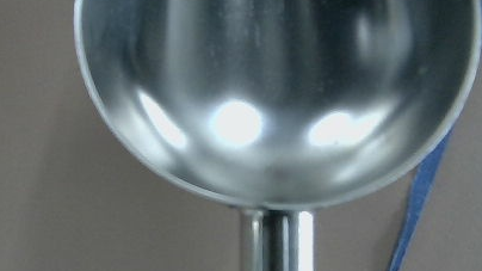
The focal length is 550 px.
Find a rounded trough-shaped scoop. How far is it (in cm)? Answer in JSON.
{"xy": [277, 54], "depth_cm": 16.9}
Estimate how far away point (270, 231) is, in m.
0.130
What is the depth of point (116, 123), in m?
0.154
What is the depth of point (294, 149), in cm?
16.4
